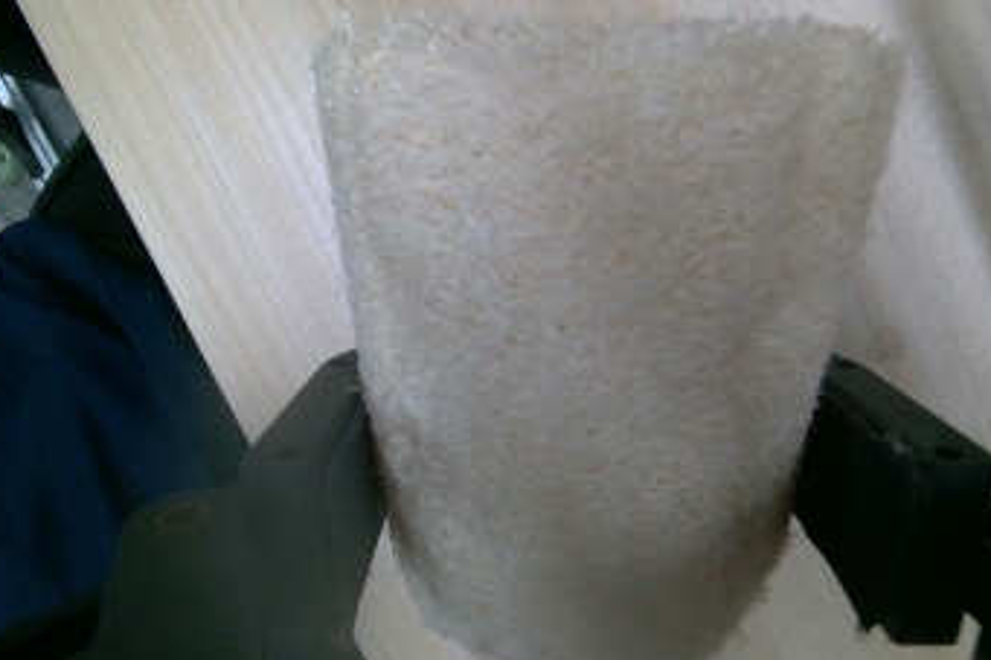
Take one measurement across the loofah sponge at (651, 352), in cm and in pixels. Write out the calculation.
True size ~ 5.1 cm
Opposite edges: (359, 347), (823, 356)
Size in pixels = sqrt((823 - 359)**2 + (356 - 347)**2) = 464 px
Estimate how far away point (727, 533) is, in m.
0.074
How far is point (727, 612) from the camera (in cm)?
8.1
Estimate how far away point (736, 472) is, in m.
0.070
